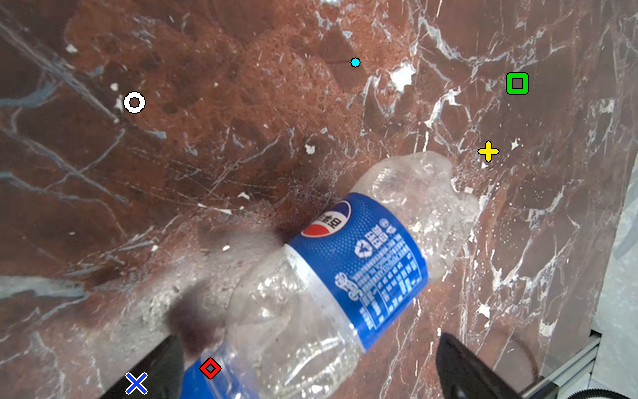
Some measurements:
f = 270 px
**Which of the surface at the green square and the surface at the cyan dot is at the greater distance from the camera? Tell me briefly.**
The surface at the green square is the more distant one.

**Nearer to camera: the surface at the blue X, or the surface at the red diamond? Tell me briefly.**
It's the surface at the blue X.

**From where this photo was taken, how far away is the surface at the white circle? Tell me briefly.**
It's about 10.3 cm away.

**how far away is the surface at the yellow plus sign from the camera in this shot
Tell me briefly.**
Roughly 23.7 cm from the viewpoint.

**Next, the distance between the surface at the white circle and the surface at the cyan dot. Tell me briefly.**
The distance is about 11.0 cm.

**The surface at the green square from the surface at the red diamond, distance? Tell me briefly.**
It comes to 29.8 cm.

